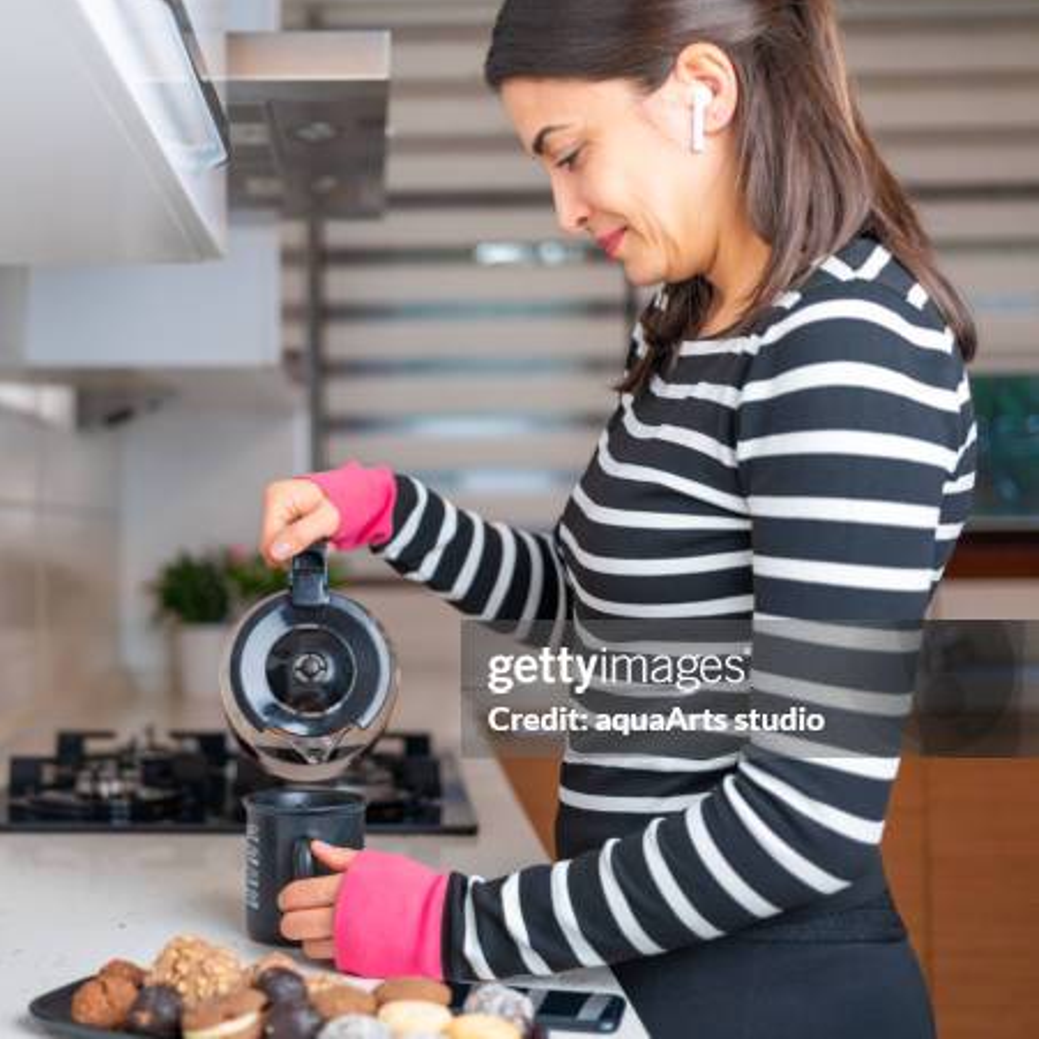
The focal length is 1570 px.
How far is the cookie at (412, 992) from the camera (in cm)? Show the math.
Edge pixels: (372, 992), (450, 992)
Physical size ≈ 4.2 cm
Apparent size = 450 - 372 = 78 px
Depth = focal length × physical size / apparent size = 1570 × 4.2 / 78 = 84.5 cm
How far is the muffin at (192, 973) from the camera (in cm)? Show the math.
Edge pixels: (164, 945), (236, 989)
Physical size ≈ 4.6 cm
Apparent size = √((236 - 164)² + (989 - 945)²) = 84 px
Depth = focal length × physical size / apparent size = 1570 × 4.6 / 84 = 86.0 cm
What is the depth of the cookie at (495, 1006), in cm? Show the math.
Edge pixels: (466, 997), (537, 1029)
Physical size ≈ 4.0 cm
Apparent size = √((537 - 466)² + (1029 - 997)²) = 78 px
Depth = focal length × physical size / apparent size = 1570 × 4.0 / 78 = 80.5 cm
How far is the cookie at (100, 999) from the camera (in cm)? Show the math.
Edge pixels: (71, 999), (137, 999)
Physical size ≈ 3.6 cm
Apparent size = 137 - 71 = 66 px
Depth = focal length × physical size / apparent size = 1570 × 3.6 / 66 = 85.6 cm
